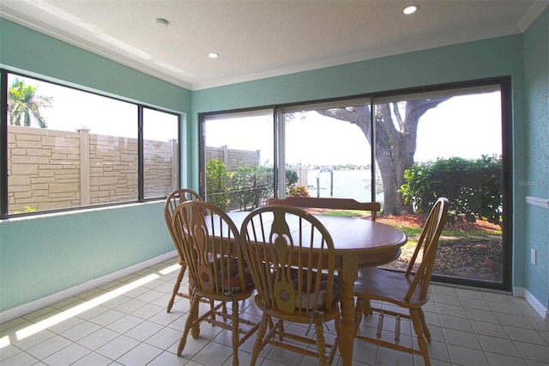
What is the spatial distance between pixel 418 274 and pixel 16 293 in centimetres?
311

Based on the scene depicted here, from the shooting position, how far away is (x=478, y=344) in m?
1.83

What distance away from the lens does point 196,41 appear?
268 centimetres

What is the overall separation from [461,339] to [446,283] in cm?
103

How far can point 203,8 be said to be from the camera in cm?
213

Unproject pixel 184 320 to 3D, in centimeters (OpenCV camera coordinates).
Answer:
(-73, 111, 217)

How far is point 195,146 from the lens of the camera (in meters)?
4.10

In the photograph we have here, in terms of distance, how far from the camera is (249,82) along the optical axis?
368 centimetres

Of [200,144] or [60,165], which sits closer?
[60,165]

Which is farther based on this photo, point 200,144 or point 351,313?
point 200,144

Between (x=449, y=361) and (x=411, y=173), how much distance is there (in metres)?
1.79

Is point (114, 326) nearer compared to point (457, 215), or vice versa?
point (114, 326)

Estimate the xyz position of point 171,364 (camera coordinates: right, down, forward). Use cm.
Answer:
(-63, 112, 166)

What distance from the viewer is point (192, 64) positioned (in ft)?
10.7

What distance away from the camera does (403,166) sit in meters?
2.96

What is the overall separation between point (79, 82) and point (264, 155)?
2177mm

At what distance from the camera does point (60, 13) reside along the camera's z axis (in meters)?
2.21

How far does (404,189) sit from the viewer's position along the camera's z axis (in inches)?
117

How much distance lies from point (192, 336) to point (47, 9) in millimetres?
2792

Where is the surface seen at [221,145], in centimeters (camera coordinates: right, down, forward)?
(-79, -56, 402)

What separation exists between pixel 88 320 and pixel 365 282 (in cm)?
219

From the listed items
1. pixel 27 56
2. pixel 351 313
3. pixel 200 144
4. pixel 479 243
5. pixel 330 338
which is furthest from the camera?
pixel 200 144

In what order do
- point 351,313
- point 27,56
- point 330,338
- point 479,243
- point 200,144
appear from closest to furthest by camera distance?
point 351,313 → point 330,338 → point 27,56 → point 479,243 → point 200,144
